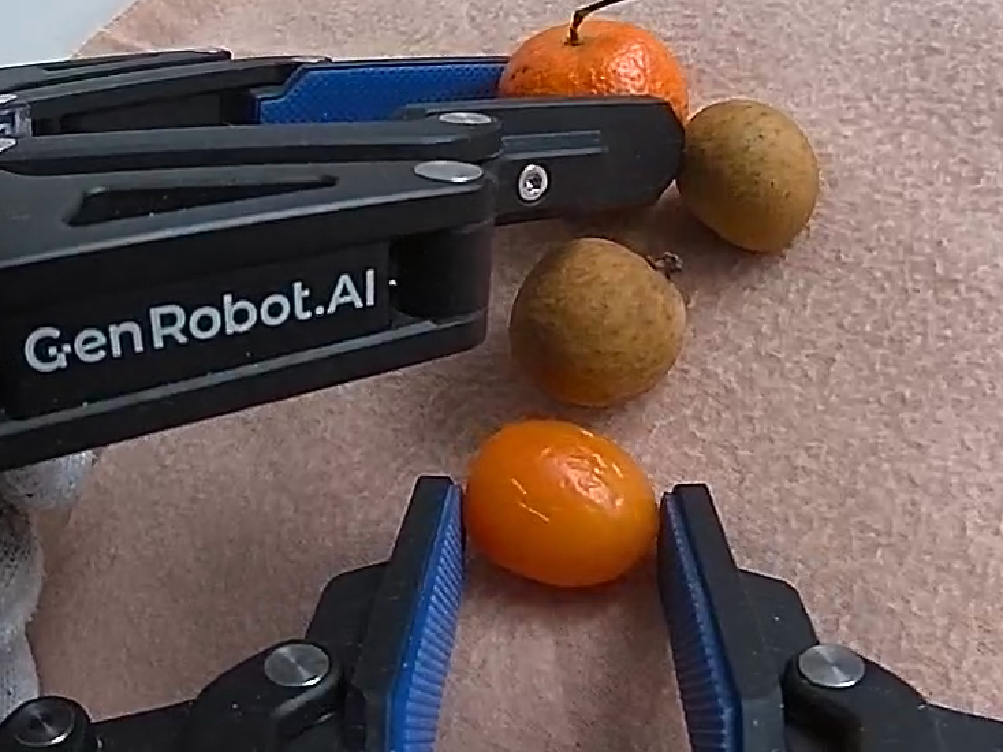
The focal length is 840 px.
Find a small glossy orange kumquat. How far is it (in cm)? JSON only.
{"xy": [563, 505], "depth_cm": 11.2}
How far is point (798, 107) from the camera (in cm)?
16.3
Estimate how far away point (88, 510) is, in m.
0.15
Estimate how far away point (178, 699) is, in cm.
12.2
